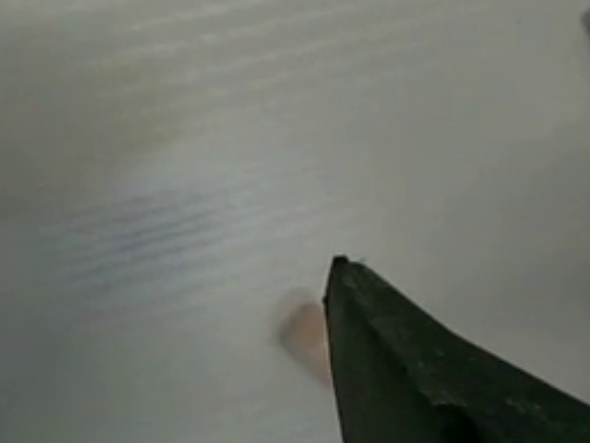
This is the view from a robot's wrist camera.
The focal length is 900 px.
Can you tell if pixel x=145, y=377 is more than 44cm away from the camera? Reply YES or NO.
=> NO
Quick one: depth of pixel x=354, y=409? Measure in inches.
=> Pixel x=354, y=409 sits about 5.1in away.
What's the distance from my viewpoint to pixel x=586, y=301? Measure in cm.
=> Depth: 24.3cm.
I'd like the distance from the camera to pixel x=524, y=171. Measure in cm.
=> Around 22.0cm.
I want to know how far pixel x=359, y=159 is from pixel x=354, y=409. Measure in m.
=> roughly 0.081m
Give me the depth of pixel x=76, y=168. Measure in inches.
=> The camera is 6.8in from pixel x=76, y=168.
